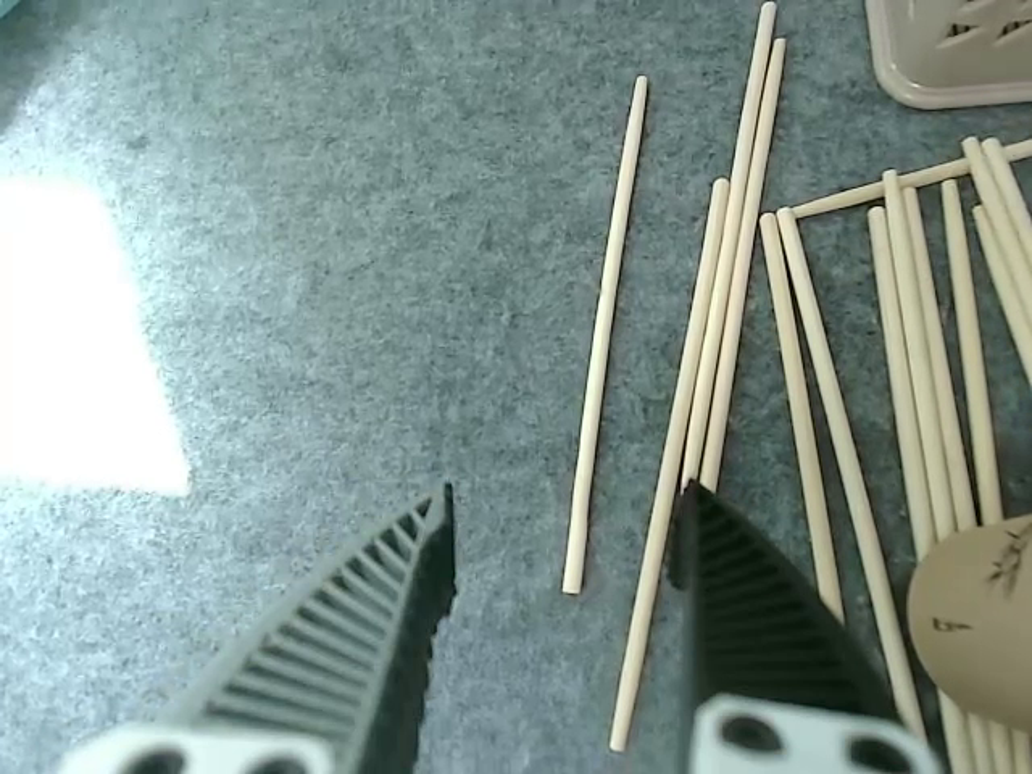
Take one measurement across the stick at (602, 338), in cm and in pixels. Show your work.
Physical span ~ 19.3 cm
Opposite edges: (569, 593), (637, 78)
Apparent span = sqrt((637 - 569)**2 + (593 - 78)**2) = 519 px
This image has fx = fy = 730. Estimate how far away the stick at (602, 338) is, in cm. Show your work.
Depth = focal length * physical span / apparent span = 730 * 19.3 / 519 = 27.1 cm
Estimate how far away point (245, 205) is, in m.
0.298
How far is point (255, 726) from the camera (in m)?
0.078
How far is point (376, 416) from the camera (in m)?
0.263
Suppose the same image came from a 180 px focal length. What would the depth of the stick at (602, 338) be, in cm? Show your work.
Depth = focal length * physical span / apparent span = 180 * 19.3 / 519 = 6.7 cm
